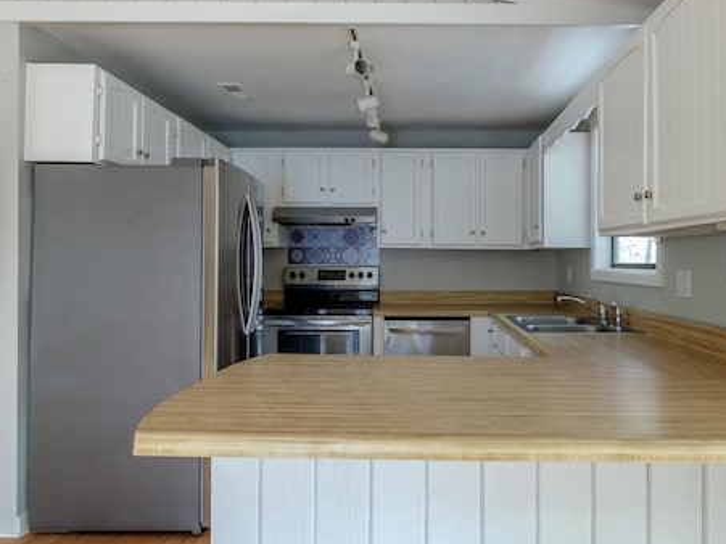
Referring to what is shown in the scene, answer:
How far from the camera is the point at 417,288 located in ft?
17.3

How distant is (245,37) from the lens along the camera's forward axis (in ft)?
9.95

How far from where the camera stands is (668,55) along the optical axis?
6.30 feet

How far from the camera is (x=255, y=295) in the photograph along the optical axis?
3.41 metres

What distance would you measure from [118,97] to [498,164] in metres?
2.89

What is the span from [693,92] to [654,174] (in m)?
0.34

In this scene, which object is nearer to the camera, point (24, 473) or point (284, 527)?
point (284, 527)

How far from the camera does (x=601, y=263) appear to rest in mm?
3936

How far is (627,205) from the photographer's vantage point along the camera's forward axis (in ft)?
7.45

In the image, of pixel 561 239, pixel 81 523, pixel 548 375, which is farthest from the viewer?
pixel 561 239

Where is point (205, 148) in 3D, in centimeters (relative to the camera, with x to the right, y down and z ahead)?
(-107, -83, 429)

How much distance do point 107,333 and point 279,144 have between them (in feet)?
9.44

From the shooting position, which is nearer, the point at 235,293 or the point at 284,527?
the point at 284,527

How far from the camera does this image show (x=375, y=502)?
150 cm

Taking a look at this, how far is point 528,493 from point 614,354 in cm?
94

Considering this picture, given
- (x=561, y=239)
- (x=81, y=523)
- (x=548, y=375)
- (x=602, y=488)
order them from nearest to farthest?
1. (x=602, y=488)
2. (x=548, y=375)
3. (x=81, y=523)
4. (x=561, y=239)

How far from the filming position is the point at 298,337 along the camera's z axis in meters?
4.54

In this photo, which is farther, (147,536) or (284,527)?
(147,536)

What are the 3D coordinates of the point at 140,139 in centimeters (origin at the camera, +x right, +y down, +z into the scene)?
(-115, -69, 327)

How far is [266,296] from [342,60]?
2.37 meters

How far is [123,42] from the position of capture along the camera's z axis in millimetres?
3102

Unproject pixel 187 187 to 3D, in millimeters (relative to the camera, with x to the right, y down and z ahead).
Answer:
(-788, -378, 2835)

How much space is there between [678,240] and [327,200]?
108 inches
